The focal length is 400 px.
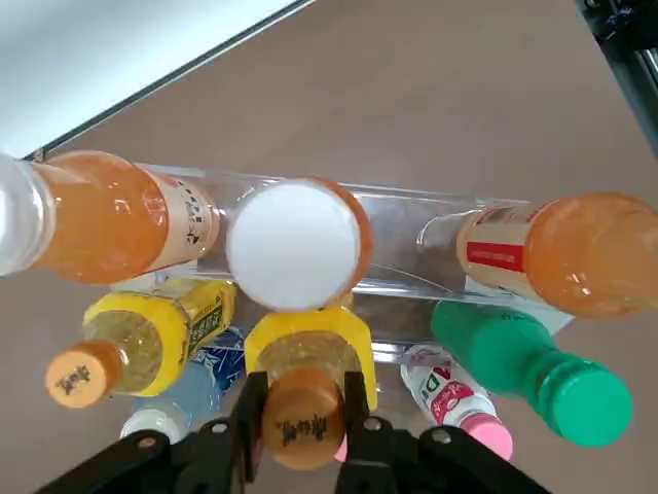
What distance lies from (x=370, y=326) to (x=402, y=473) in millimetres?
370

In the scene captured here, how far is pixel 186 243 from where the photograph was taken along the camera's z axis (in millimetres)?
238

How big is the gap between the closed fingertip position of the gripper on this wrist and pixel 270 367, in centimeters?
1.9

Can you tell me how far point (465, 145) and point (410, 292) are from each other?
0.275m

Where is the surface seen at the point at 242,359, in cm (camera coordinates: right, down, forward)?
(-9.6, 12.0, 43.1)

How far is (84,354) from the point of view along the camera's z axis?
0.188 meters

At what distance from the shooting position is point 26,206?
0.119 meters

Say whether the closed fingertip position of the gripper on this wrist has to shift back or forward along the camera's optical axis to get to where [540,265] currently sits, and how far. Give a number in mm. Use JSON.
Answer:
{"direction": "forward", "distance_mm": 44}

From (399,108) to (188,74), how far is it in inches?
10.33

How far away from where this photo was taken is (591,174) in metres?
0.497

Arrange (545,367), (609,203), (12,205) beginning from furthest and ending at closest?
(545,367)
(609,203)
(12,205)

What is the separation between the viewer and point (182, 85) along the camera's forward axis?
0.485 m

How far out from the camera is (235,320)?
1.396 feet

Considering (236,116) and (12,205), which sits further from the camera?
(236,116)

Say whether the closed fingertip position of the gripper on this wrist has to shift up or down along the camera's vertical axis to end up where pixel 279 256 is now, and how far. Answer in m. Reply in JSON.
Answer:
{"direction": "up", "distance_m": 0.052}

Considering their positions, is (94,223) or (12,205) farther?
(94,223)

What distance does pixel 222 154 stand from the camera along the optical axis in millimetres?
490

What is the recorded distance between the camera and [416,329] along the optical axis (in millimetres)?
463

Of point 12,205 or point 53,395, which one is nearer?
point 12,205

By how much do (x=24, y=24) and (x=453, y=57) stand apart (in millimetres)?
523

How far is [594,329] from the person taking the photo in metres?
0.508

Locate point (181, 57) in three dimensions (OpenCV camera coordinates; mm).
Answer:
(-182, -234, 482)

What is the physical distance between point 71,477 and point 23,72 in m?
0.567

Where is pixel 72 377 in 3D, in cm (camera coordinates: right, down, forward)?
(-12.3, 6.1, 18.8)

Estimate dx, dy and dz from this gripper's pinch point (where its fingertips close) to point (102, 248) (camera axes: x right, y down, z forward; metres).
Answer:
(-0.087, -0.055, 0.011)

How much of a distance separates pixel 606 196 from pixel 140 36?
52.1 cm

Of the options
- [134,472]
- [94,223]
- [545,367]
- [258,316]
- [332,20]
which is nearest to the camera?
[134,472]
